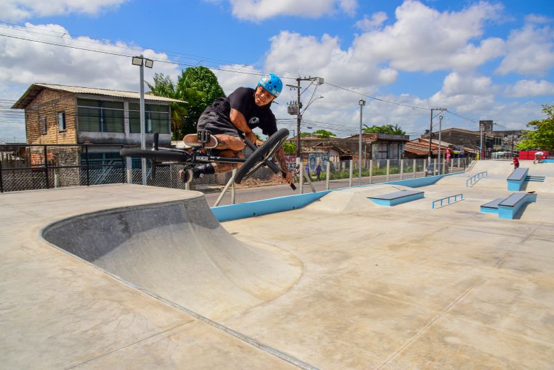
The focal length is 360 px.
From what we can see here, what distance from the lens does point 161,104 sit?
26922 millimetres

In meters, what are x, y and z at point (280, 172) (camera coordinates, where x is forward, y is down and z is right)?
(7.44, -0.27, 0.06)

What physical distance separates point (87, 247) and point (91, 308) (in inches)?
95.4

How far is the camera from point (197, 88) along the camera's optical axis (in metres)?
34.4

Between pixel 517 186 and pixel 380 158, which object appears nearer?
pixel 517 186

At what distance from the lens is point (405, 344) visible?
13.5 feet

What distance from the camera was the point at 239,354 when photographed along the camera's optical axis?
2.02 metres

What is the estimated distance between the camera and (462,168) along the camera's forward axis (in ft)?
140

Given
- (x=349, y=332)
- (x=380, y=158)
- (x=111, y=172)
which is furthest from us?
(x=380, y=158)

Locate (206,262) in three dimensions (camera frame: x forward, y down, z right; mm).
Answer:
(5742, 1249, -1138)

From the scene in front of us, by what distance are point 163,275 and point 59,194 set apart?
180 inches

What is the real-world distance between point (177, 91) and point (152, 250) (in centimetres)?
3075

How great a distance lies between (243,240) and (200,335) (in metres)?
7.21

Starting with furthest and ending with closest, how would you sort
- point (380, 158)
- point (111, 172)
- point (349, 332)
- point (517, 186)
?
point (380, 158)
point (517, 186)
point (111, 172)
point (349, 332)

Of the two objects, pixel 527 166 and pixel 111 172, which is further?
pixel 527 166

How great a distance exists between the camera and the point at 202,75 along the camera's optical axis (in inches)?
1437

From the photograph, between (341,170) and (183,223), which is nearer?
(183,223)

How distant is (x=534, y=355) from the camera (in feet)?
12.7

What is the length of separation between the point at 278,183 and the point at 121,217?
74.1 feet

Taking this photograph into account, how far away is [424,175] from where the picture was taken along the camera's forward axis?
29516mm

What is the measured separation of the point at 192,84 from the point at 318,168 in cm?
1534

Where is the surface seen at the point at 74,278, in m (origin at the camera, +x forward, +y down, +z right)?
(2.90, 0.76, -1.64)

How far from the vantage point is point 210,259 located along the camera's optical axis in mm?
5871
